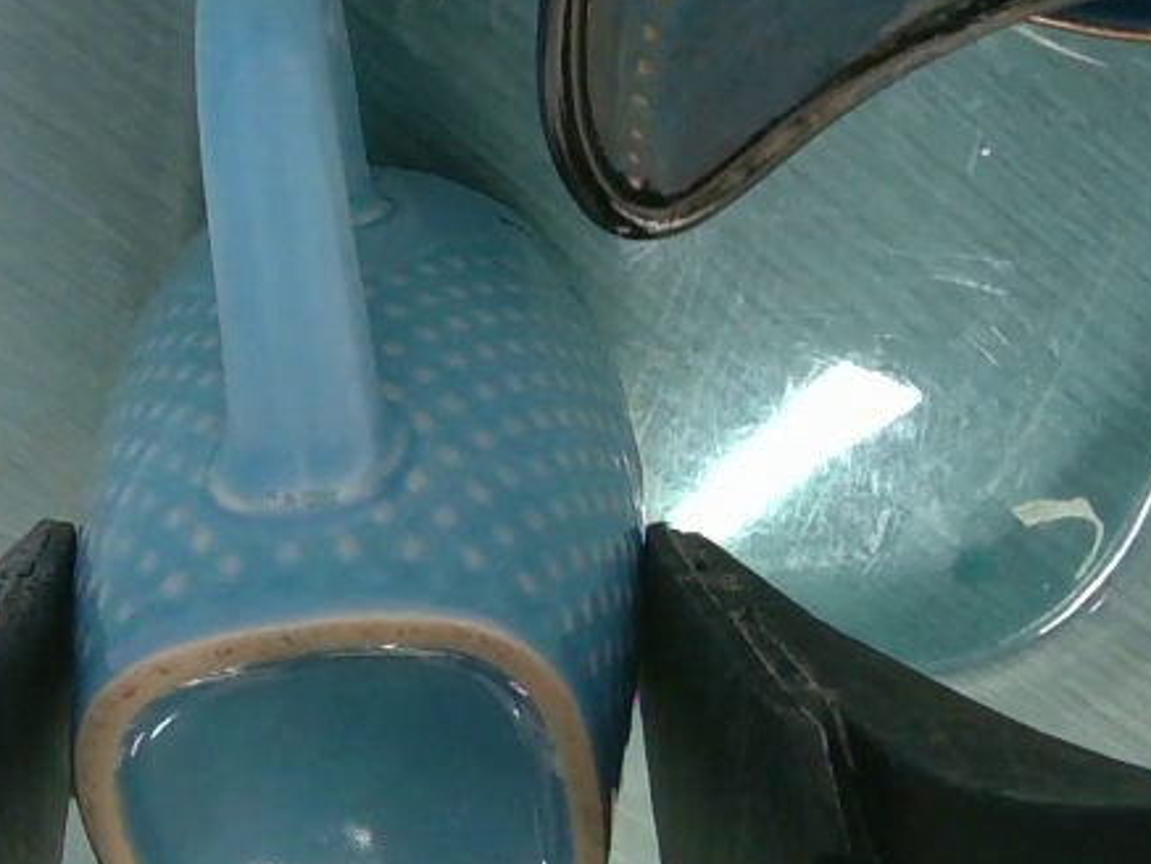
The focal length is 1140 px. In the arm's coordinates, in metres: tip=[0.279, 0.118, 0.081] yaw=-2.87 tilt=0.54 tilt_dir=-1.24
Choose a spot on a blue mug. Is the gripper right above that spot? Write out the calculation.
Blue mug: at (364, 525)
Spot straight below the gripper: (384, 551)
Gap right in the picture ≈ 0.001 m
Gap up in the picture ≈ 0.023 m
Picture right, in the arm's axes = (cos(yaw), sin(yaw)) = (cos(-2.87), sin(-2.87)) = (-0.963, -0.268)
Picture up, in the arm's axes = (-sin(yaw), cos(yaw)) = (0.268, -0.963)
Move = gap right × picture right + gap up × picture up = 0.001 × (-0.963, -0.268) + 0.023 × (0.268, -0.963) = (0.005, -0.022) m
Target = tip + move = (0.279, 0.118) + (0.005, -0.022) = (0.284, 0.096) m
Distance to move = √(0.005² + (-0.022)²) = 0.023 m
Lined up (within 0.02 m)? 0.023 ≥ 0.02, so no
